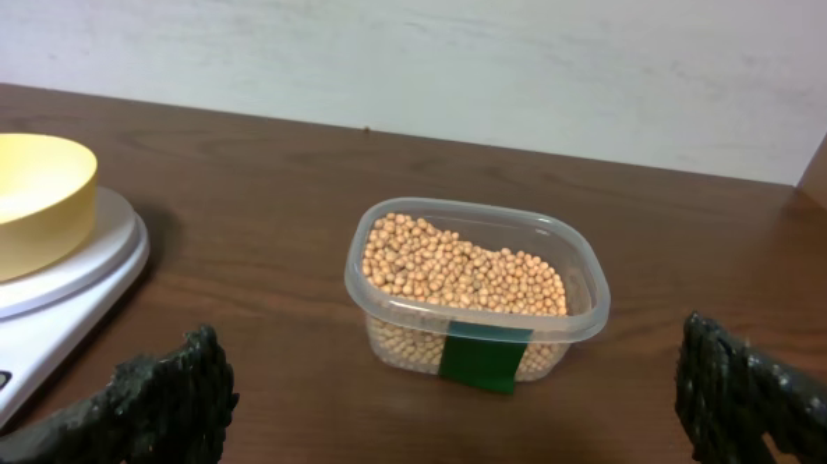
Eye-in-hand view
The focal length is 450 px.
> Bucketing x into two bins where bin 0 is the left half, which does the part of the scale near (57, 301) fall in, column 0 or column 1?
Column 0.
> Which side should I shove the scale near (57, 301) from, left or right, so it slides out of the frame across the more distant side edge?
Left.
